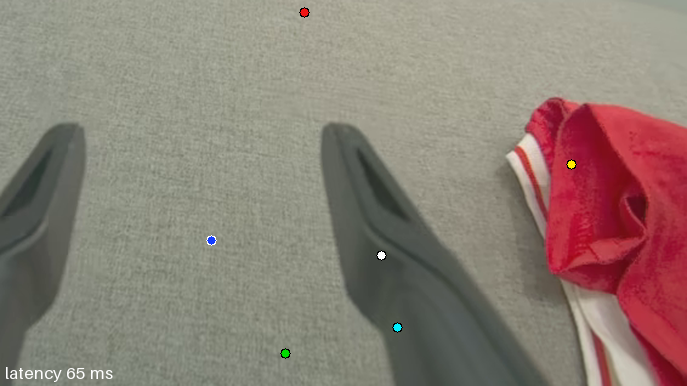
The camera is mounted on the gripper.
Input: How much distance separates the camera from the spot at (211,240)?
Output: 21.7 cm
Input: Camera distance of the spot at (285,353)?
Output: 20.3 cm
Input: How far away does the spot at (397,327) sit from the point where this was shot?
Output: 8.2 cm
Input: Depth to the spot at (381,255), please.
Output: 8.4 cm
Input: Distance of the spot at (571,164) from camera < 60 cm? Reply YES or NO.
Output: YES
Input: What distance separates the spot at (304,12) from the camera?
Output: 34.3 cm
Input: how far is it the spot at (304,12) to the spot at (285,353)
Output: 21.2 cm
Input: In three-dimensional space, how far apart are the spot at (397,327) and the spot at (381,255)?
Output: 0.9 cm
